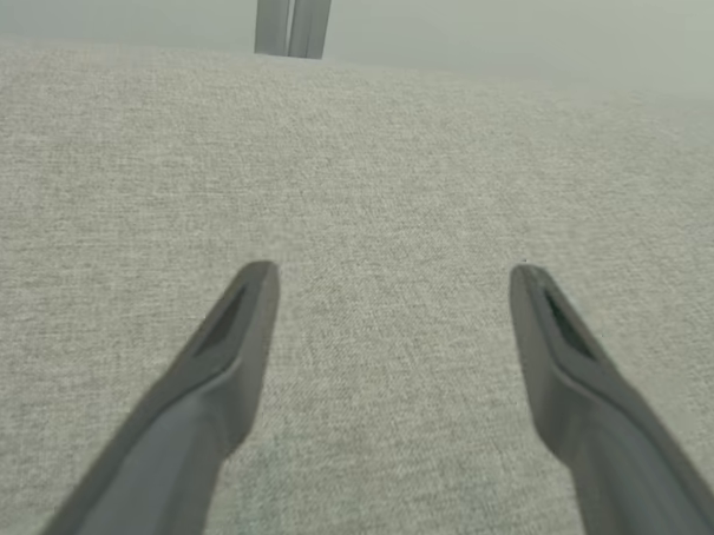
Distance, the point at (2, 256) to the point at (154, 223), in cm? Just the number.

4.2

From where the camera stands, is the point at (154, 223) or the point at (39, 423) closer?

point at (39, 423)

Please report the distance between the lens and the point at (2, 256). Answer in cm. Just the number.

16.0

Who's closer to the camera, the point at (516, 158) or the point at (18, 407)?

point at (18, 407)

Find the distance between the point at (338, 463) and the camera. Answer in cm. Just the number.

13.4

